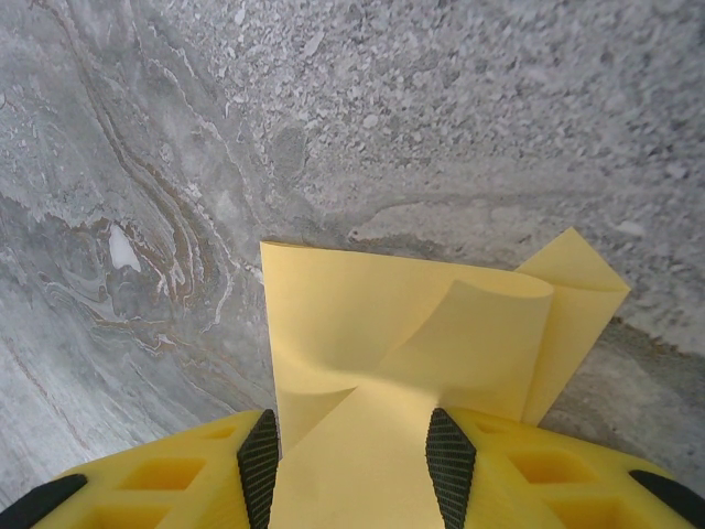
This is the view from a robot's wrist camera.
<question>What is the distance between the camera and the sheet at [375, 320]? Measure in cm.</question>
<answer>9.5</answer>
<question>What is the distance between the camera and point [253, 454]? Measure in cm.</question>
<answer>7.7</answer>
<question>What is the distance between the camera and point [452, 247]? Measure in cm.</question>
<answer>8.1</answer>
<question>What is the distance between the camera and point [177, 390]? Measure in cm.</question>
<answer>16.4</answer>
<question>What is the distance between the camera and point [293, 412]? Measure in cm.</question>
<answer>12.1</answer>
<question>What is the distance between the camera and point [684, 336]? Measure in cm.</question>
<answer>6.2</answer>
